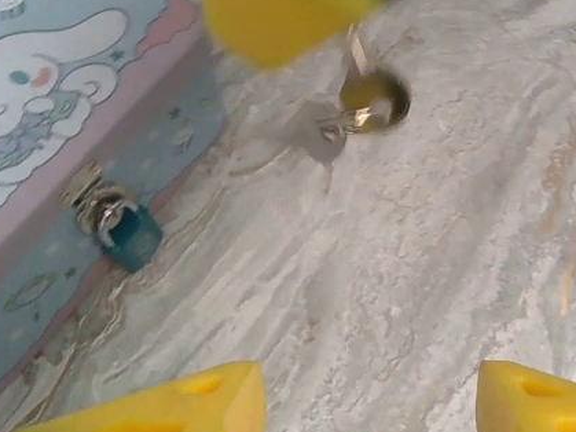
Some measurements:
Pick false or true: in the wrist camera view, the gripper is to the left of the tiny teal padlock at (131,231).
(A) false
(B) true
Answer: A
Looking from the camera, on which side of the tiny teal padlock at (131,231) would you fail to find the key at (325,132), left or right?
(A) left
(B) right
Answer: A
